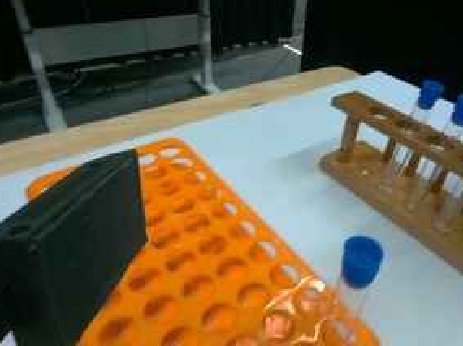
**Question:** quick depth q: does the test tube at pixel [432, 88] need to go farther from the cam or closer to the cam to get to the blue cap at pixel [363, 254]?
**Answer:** closer

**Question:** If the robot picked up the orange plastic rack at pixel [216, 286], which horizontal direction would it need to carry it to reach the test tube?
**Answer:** right

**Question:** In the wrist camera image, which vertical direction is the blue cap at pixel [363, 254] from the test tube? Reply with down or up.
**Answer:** down

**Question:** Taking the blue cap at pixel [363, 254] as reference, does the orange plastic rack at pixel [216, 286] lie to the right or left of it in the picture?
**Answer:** left

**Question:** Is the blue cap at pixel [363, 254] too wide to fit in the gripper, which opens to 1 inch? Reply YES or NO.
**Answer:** NO

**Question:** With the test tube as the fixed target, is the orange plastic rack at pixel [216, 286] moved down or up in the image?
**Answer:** up

